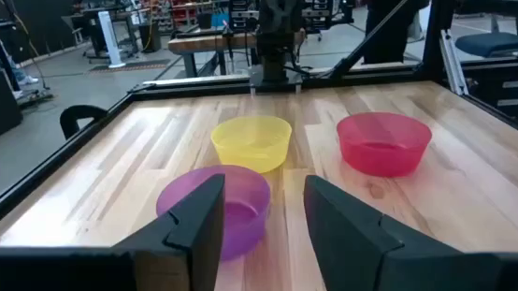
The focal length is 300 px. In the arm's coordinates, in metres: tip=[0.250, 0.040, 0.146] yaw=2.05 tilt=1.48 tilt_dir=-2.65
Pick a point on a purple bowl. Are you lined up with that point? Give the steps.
Purple bowl: at (245, 213)
Spot straight below the gripper: below the image
Offset right in the image ≈ -0.025 m
Offset up in the image ≈ 0.190 m
Image right, in the arm's axes = (cos(yaw), sin(yaw)) = (cos(2.05), sin(2.05)) = (-0.461, 0.887)
Image up, in the arm's axes = (-sin(yaw), cos(yaw)) = (-0.887, -0.461)
Move = offset right × image right + offset up × image up = -0.025 × (-0.461, 0.887) + 0.190 × (-0.887, -0.461) = (-0.157, -0.110) m
Goal = tip + move = (0.250, 0.040) + (-0.157, -0.110) = (0.093, -0.070) m
Distance to move = √((-0.157)² + (-0.110)²) = 0.192 m
Lined up (within 0.02 m)? 0.192 ≥ 0.02, so no
